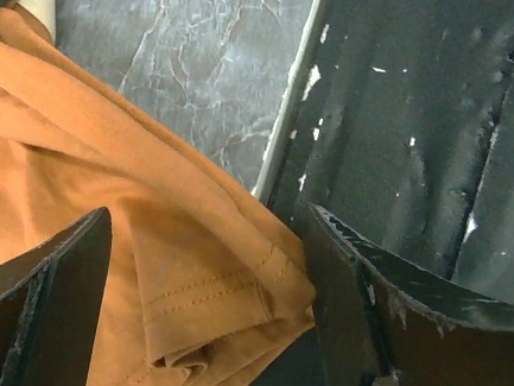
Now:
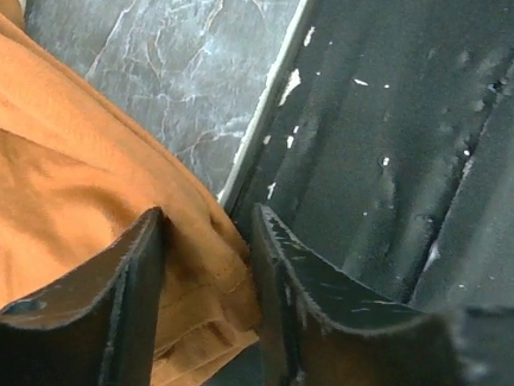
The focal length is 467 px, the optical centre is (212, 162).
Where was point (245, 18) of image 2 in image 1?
[262, 24]
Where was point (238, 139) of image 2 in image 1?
[265, 137]
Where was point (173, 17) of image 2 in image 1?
[194, 31]
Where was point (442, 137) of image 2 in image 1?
[465, 111]
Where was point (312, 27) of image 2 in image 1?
[327, 25]
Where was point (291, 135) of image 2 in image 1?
[317, 128]
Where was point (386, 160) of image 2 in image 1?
[412, 141]
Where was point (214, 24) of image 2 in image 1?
[233, 33]
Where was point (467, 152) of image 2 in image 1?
[492, 123]
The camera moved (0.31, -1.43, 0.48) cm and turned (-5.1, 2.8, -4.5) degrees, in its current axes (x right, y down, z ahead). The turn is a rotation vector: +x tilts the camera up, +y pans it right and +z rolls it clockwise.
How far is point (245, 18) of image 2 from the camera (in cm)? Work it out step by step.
In image 1: (262, 24)
Lens distortion: small
Without the rotation = (262, 24) rotated by (5.1, -2.8, 4.5) degrees = (253, -18)
Shift in y = -18 - 18 = -36 px
Pixels from centre = -18 - 162 = -180 px
Depth = (focal length * move down - pixels from centre * move ahead) / shift = (467 * (-1.43) - (-180) * 0.48) / (-36) = (-667.81 - (-86.4)) / (-36) = -581.41 / (-36) = 16.2 cm
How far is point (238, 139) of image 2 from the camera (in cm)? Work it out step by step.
In image 1: (265, 137)
Lens distortion: small
Without the rotation = (265, 137) rotated by (5.1, -2.8, 4.5) degrees = (246, 99)
Shift in y = 99 - 139 = -40 px
Pixels from centre = 99 - 162 = -63 px
Depth = (focal length * move down - pixels from centre * move ahead) / shift = (467 * (-1.43) - (-63) * 0.48) / (-40) = (-667.81 - (-30.24)) / (-40) = -637.57 / (-40) = 15.9 cm
